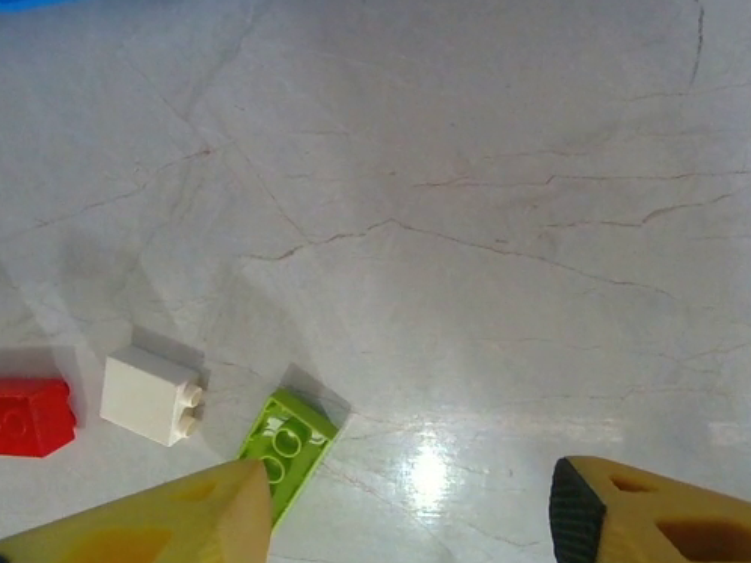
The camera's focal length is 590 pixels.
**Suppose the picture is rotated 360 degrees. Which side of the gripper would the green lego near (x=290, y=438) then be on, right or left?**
Left.

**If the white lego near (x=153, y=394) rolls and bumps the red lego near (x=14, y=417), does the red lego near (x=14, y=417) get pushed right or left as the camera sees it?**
Left.

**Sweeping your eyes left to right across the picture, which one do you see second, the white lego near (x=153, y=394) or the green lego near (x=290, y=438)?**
The green lego.

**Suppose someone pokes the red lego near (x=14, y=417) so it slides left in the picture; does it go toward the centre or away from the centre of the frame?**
Away from the centre.

